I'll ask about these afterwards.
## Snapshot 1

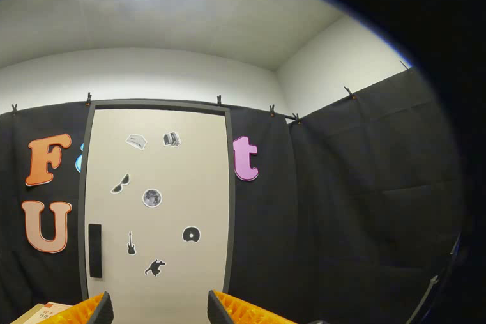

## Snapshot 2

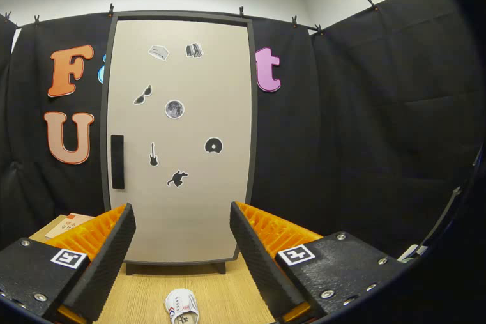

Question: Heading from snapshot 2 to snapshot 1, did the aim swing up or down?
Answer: up

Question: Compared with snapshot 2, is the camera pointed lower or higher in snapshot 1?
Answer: higher

